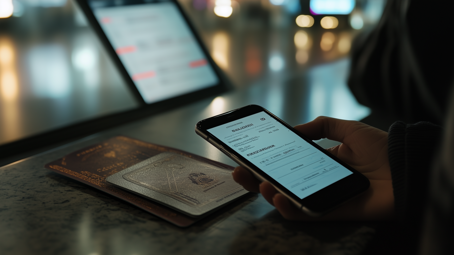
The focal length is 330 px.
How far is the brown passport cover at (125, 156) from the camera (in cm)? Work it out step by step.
Endpoints: (56, 160), (196, 221)
Physical span ≈ 22.4 cm
Apparent span = √((196 - 56)² + (221 - 160)²) = 153 px
Distance = focal length · physical span / apparent span = 330 · 22.4 / 153 = 48.3 cm
